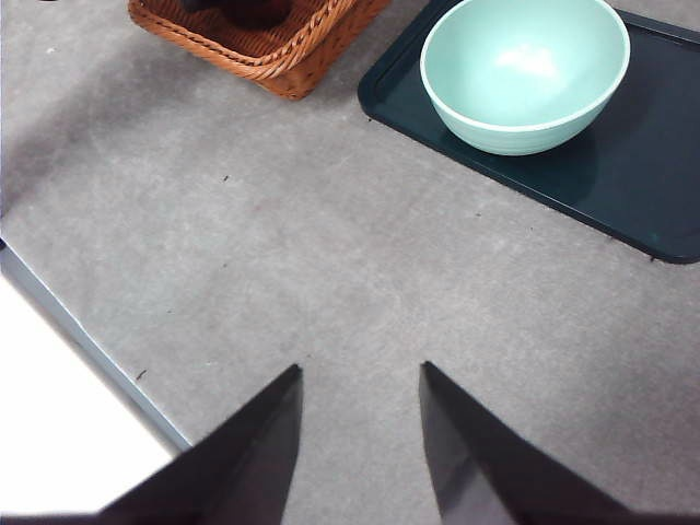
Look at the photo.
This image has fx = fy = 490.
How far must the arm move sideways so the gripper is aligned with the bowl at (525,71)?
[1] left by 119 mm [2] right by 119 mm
[2]
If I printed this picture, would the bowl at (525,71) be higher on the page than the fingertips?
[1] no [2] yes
[2]
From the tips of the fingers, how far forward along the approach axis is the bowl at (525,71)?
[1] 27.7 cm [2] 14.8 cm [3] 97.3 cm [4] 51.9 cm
[1]
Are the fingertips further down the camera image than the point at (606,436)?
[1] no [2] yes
[1]
